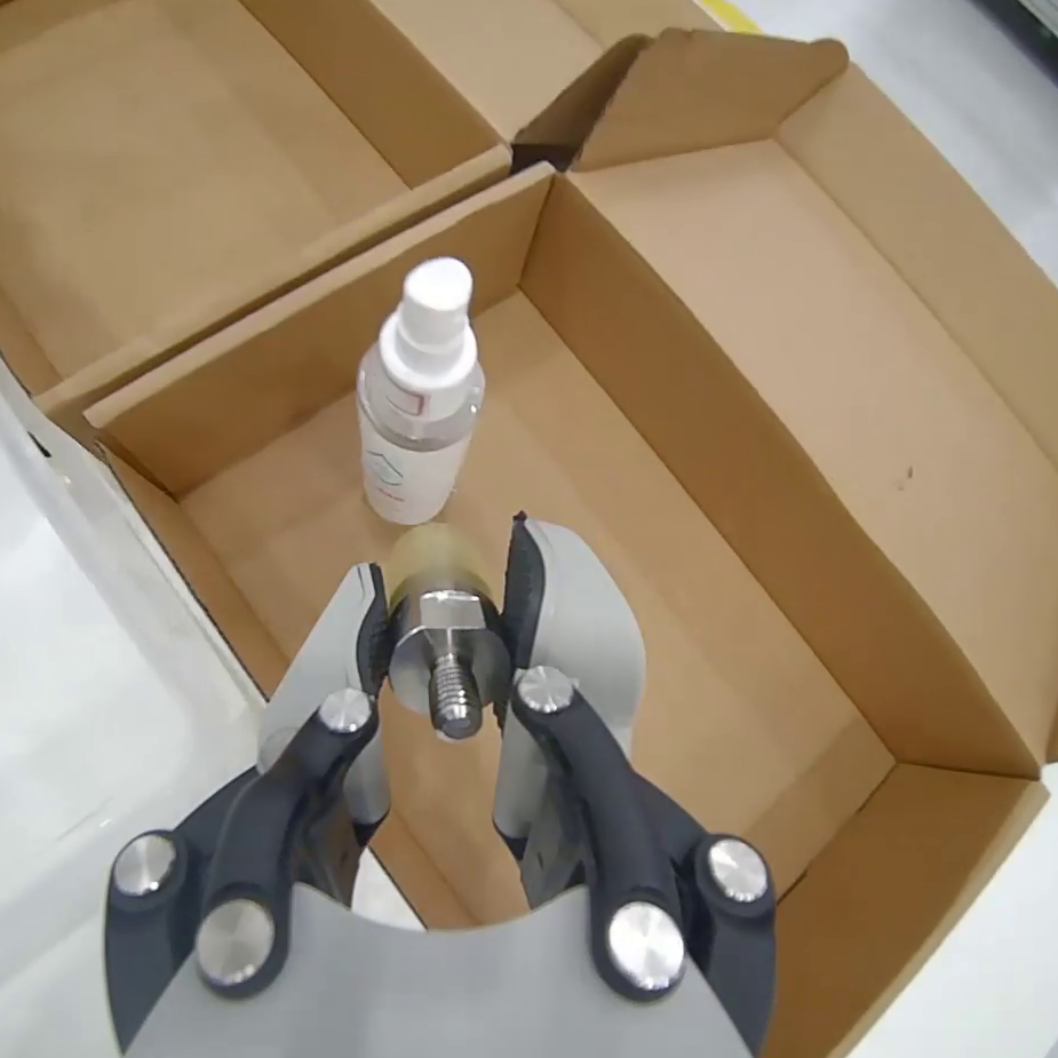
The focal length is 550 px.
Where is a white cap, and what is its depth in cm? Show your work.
Location: (430, 348)
Edge pixels: (422, 263), (431, 389)
Size in pixels = √((431 − 422)² + (389 − 263)²) = 126 px
Actual size ≈ 3.1 cm
Distance from the camera = focal length × actual size ÷ size in pixels = 550 × 3.1 ÷ 126 = 13.5 cm
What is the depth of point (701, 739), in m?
0.248
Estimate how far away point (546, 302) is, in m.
0.276
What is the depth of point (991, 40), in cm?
144.3
